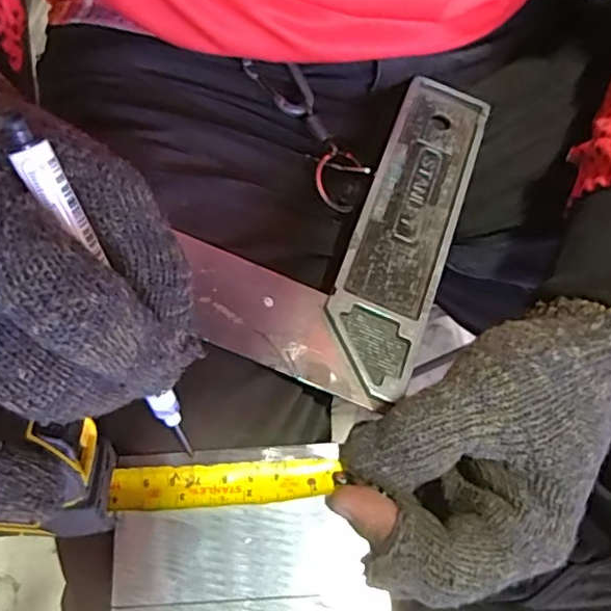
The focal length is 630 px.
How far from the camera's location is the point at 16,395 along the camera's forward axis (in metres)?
0.172

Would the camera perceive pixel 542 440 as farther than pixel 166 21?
No

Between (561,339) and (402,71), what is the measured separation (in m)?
0.179

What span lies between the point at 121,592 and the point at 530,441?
156 millimetres

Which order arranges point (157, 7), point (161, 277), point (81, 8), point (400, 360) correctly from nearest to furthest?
point (161, 277) < point (400, 360) < point (157, 7) < point (81, 8)

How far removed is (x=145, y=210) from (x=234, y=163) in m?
0.115

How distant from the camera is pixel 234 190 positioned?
306 millimetres

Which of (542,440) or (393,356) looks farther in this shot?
(393,356)

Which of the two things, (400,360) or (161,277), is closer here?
(161,277)

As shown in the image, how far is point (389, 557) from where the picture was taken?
8.21 inches

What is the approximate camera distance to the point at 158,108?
13.23 inches

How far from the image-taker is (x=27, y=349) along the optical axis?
0.559 feet

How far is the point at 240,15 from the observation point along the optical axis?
306 mm

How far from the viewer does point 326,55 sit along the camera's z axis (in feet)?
1.065

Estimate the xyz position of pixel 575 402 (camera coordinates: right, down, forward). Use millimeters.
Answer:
(95, 35, 225)

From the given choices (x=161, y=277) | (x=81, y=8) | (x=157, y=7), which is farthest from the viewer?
(x=81, y=8)

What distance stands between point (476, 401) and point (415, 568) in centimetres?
6.1

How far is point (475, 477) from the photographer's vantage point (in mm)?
235

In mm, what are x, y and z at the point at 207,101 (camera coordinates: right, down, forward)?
(-53, -106, 340)

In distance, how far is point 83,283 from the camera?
0.534 ft

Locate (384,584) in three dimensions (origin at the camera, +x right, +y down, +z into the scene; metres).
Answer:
(0.027, 0.097, 0.209)

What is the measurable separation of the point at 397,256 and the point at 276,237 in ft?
0.193

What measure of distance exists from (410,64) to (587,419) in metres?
0.209
